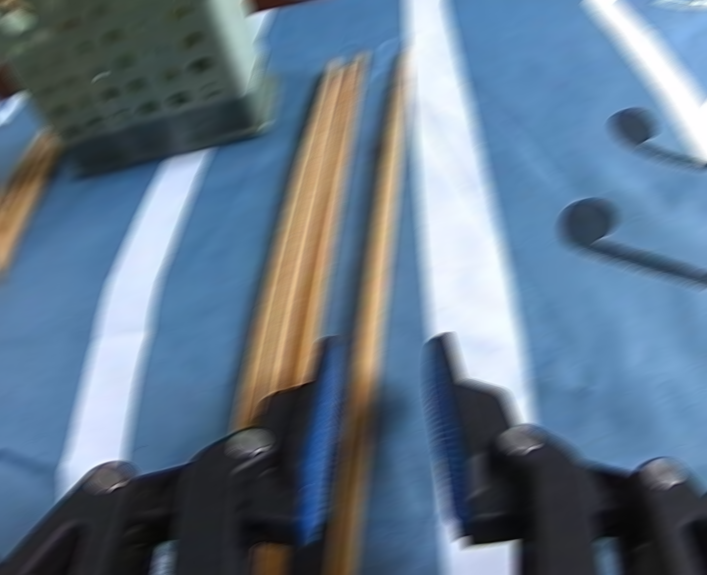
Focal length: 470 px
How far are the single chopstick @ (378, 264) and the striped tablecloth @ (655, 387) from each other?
101 mm.
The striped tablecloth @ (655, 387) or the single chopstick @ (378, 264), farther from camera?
The single chopstick.
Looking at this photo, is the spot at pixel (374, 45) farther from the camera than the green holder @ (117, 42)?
Yes.
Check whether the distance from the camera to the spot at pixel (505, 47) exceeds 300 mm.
No.
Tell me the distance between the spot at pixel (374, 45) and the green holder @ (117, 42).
152 mm.
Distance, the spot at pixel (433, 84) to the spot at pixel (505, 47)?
57 mm.
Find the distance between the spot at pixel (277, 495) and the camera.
75 mm.
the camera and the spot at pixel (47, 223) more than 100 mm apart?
Yes.
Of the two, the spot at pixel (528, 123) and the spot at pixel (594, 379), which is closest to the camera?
The spot at pixel (594, 379).
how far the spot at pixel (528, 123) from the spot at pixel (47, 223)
260 mm.
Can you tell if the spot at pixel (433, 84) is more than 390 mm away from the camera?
No.
